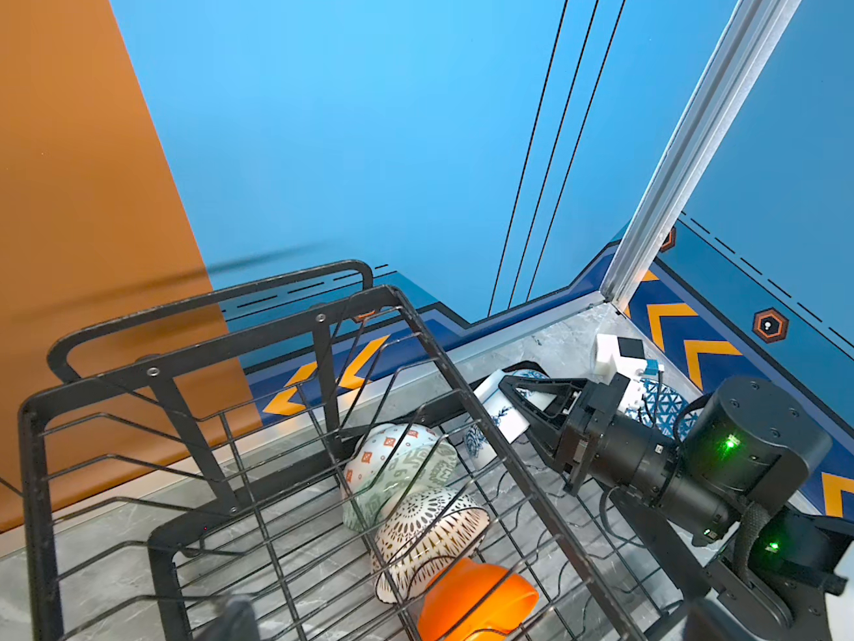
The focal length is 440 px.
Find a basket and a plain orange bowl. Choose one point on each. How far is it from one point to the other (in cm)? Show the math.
Basket: at (109, 593), depth ~ 38.3 cm
Plain orange bowl: at (457, 590), depth ~ 35.8 cm
Gap in the image plane ~ 30.5 cm
Depth gap = 38.3 - 35.8 = 2.5 cm
Straight-line distance = sqrt(gap in the image plane**2 + depth gap**2) = sqrt(30.5**2 + 2.5**2) = 30.6 cm
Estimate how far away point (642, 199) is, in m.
0.652
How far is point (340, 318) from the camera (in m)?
0.287
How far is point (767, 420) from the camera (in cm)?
27.4
